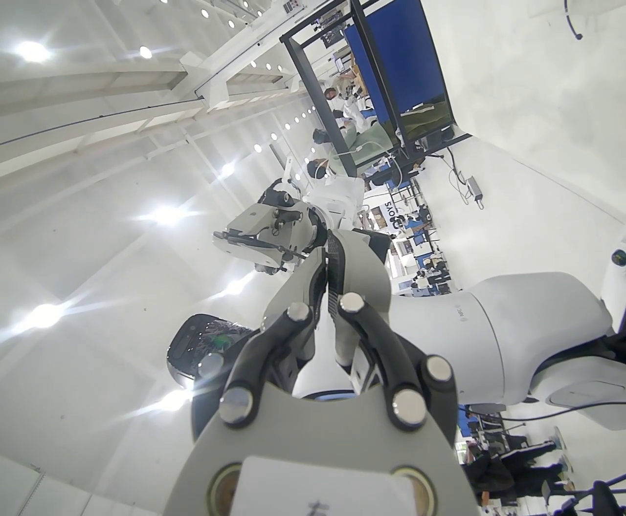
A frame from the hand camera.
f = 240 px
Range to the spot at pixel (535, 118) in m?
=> 0.30
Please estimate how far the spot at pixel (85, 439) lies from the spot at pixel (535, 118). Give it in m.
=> 4.97
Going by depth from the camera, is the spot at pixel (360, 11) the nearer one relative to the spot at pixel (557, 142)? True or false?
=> false
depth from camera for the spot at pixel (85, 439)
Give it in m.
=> 2.67
